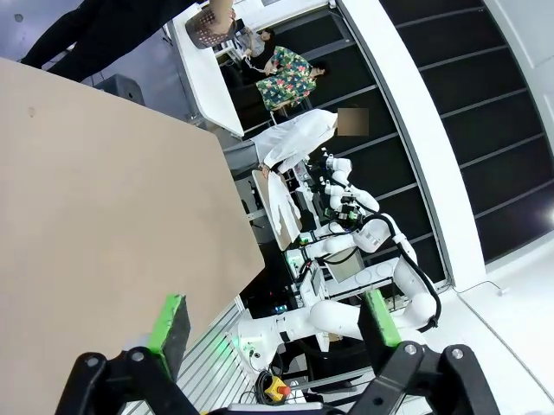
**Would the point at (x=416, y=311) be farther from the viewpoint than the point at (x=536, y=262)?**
No.

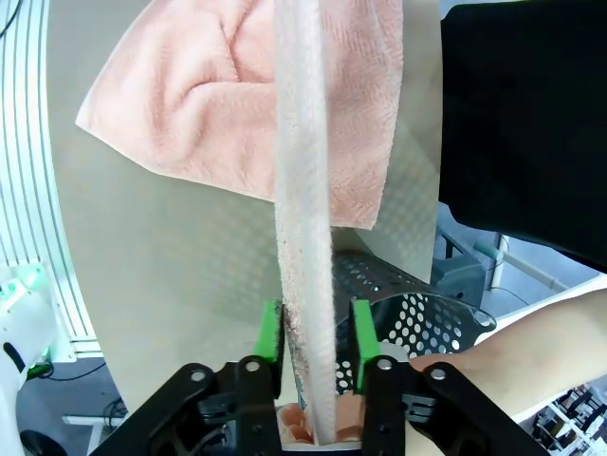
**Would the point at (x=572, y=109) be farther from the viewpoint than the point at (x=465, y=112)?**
No.

